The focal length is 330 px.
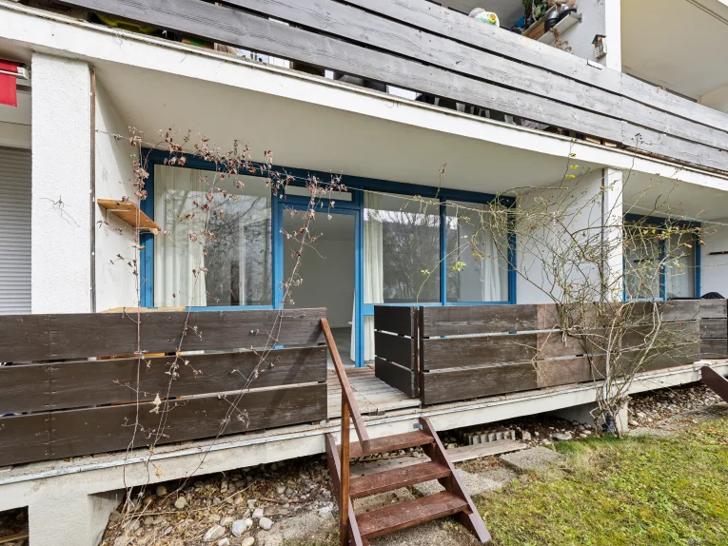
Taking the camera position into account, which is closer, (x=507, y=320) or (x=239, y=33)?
(x=239, y=33)

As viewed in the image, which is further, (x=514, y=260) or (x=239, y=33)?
(x=514, y=260)

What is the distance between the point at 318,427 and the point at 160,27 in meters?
3.01

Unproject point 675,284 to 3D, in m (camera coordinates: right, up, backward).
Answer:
(6.79, -0.26, -7.20)

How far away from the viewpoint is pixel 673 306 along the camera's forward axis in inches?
159

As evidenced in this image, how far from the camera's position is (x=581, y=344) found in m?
3.51

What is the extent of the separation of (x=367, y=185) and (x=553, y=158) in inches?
88.0

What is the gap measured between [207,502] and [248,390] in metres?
0.95

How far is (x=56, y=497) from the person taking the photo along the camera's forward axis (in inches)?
72.2

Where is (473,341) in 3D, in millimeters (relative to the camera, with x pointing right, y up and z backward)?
(991, -617, -2973)

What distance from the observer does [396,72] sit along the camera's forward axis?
9.56 feet

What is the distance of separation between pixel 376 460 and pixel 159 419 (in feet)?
5.87

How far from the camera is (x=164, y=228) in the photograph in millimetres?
3500

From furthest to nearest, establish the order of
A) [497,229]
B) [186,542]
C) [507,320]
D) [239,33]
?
1. [497,229]
2. [507,320]
3. [239,33]
4. [186,542]

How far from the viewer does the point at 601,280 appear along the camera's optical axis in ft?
11.3

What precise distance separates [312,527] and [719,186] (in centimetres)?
697

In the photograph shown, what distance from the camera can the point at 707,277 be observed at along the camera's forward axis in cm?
728

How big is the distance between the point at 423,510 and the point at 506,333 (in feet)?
5.65

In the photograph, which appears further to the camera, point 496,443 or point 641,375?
point 641,375

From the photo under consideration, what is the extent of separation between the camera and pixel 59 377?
1.88 meters

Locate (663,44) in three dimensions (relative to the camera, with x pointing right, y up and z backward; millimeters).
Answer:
(5232, 3999, -5800)

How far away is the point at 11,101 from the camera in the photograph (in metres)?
2.02

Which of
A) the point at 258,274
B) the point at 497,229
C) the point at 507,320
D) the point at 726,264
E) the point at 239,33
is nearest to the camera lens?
the point at 239,33
